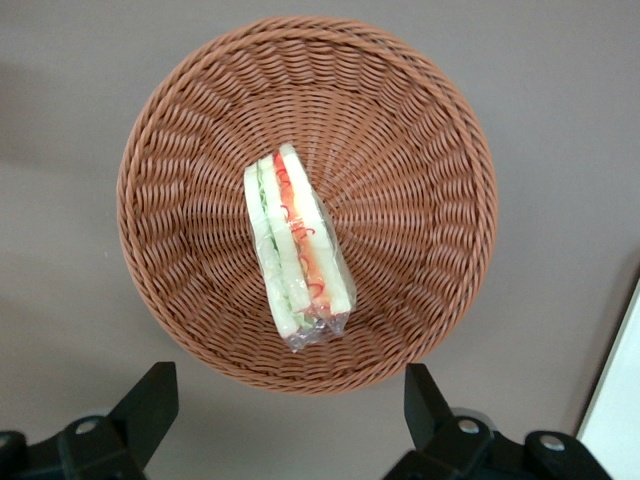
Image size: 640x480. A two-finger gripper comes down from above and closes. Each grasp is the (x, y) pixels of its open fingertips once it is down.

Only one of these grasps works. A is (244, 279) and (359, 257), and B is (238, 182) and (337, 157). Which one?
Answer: A

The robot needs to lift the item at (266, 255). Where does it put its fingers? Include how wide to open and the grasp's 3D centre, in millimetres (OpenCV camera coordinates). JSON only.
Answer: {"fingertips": [[253, 289], [349, 240]], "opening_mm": 73, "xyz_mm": [-15, 13, 261]}

